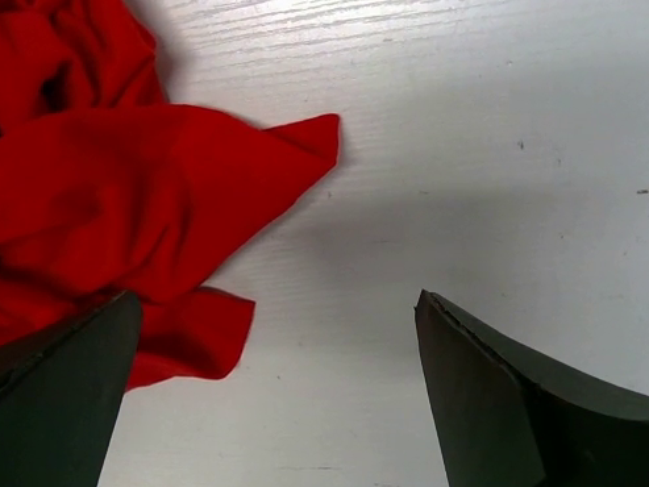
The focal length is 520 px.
The image puts the surface at (363, 209) at a depth of 232 millimeters.
Taking depth into account, the surface at (363, 209) and the surface at (382, 457) are 141 millimeters apart.
In this image, the depth of the surface at (26, 291) is roughly 204 millimeters.
The vector from the surface at (134, 303) to the surface at (8, 456) has a length of 67 millimeters.
Of the surface at (8, 456) and the surface at (382, 457), the more remote from the camera is the surface at (382, 457).
Along the camera's viewing axis, the surface at (319, 171) is 208 millimeters out.
